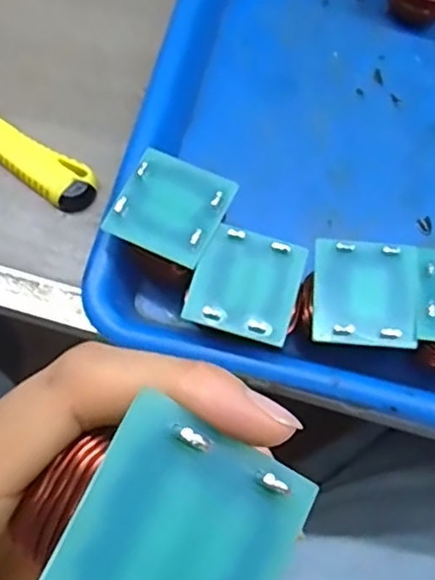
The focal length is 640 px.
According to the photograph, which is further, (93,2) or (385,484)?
(385,484)

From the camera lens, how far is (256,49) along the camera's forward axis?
1.223 feet

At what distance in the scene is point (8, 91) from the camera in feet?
1.203

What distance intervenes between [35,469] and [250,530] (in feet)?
0.142

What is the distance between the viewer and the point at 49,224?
1.131 feet

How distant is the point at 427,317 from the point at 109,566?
19.9 cm

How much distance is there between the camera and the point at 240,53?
37.1 cm

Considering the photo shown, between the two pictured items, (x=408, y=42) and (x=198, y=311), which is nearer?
(x=198, y=311)

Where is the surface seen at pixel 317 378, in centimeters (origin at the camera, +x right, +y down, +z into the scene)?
(4.5, 4.0, 28.2)

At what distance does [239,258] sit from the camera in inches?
11.20

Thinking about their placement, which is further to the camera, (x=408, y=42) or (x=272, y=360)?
(x=408, y=42)

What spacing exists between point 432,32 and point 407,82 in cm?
3.7

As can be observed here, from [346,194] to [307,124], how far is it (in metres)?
0.047

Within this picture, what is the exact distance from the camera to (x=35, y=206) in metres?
0.344

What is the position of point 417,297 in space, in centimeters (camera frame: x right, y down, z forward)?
(8.6, 0.4, 27.5)

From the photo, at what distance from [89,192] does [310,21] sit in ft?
0.526

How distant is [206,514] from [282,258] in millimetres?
179

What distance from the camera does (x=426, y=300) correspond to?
275 mm

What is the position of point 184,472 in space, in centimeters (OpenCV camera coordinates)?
(-0.6, 3.4, 11.6)

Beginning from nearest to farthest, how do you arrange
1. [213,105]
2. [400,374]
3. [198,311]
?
[198,311] < [400,374] < [213,105]

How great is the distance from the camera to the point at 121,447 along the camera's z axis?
0.111 metres

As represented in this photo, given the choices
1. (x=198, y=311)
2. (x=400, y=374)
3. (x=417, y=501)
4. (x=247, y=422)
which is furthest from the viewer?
(x=417, y=501)

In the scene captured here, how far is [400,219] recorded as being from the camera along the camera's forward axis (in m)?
0.339
